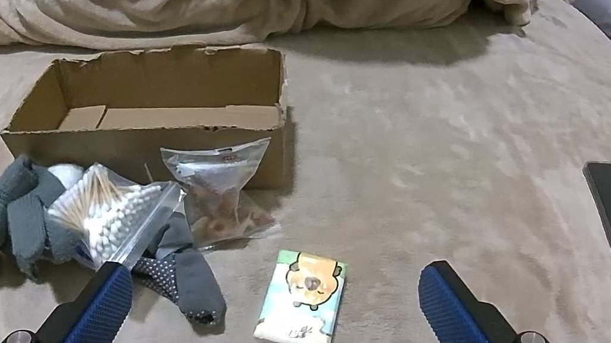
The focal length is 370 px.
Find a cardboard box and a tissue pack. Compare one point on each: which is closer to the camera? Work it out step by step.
Cardboard box: at (156, 109), depth ≈ 38.2 cm
Tissue pack: at (302, 305), depth ≈ 21.3 cm
Compare the depths: 21.3 < 38.2
Closer: tissue pack
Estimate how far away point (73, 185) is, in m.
0.27
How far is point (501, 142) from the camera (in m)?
0.34
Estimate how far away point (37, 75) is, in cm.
45.8
